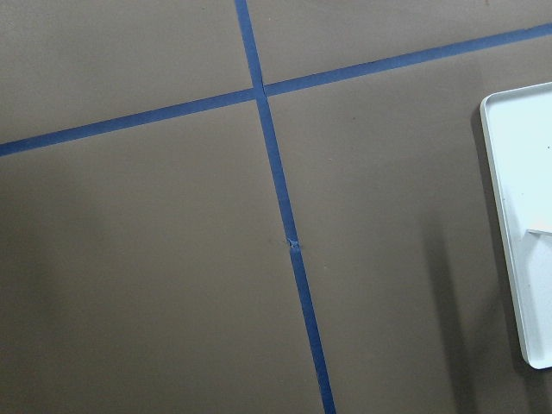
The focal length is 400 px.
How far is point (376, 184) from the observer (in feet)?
1.133

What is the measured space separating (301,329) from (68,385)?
8.30 inches

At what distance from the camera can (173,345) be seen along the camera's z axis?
0.351 meters

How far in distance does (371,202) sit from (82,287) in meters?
0.261

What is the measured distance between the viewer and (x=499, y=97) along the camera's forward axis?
1.118 feet

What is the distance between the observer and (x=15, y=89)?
34.0 centimetres

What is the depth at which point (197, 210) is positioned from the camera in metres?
0.346

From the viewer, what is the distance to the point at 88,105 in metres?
0.341

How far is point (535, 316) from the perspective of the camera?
0.350m

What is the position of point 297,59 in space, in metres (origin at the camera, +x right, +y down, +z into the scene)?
(0.018, -0.127, 0.340)

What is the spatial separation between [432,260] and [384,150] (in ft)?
0.341

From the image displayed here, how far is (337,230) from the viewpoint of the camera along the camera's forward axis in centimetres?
34.7

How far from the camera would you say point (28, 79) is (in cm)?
34.0

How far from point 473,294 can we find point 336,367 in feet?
0.443

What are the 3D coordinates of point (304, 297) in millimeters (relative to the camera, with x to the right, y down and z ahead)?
(25, 76, 349)

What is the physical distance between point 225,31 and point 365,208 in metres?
0.192

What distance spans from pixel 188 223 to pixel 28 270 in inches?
5.69

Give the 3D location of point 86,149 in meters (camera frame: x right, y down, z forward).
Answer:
(-0.162, -0.051, 0.343)
